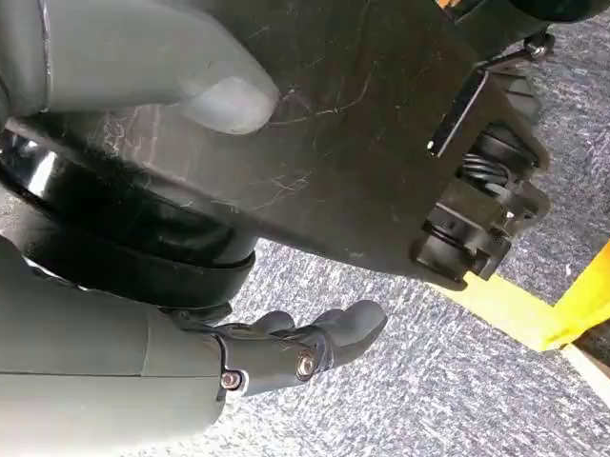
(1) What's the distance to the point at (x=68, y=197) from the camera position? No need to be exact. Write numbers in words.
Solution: Ten centimetres.
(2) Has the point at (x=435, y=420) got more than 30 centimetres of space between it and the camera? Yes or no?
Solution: Yes.
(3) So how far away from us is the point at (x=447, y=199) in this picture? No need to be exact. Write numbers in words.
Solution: Fourteen centimetres.
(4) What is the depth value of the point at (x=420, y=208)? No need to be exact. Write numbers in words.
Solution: Fourteen centimetres.
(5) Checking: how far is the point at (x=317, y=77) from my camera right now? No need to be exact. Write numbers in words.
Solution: Ten centimetres.
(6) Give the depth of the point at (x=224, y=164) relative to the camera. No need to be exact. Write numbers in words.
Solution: Nine centimetres.
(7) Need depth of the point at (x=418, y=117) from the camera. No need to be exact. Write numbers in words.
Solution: Twelve centimetres.
